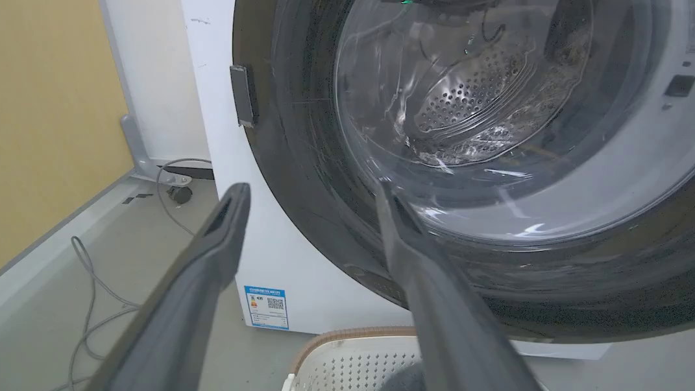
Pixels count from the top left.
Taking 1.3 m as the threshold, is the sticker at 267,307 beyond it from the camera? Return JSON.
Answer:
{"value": false}
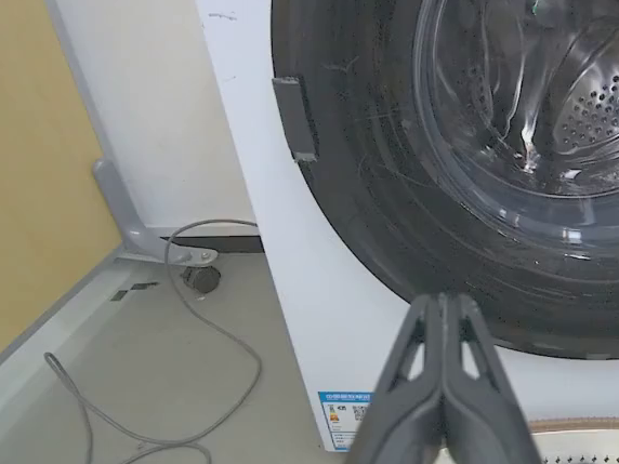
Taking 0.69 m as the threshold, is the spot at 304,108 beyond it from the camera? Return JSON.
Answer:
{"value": false}
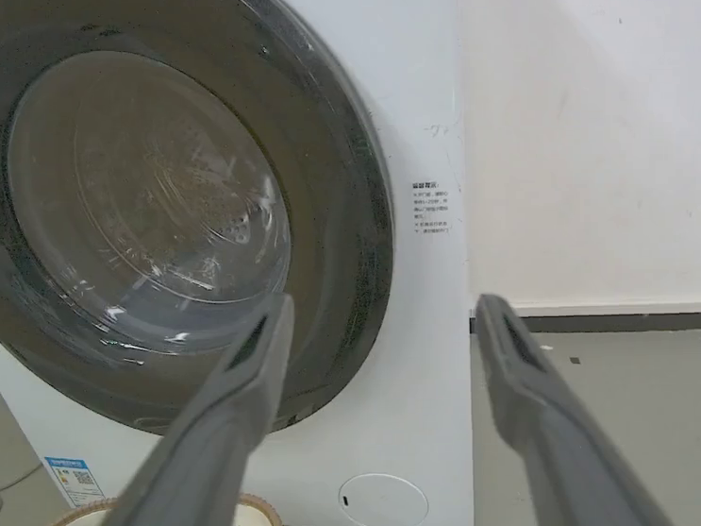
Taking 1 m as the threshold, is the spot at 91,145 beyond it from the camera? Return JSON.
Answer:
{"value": false}
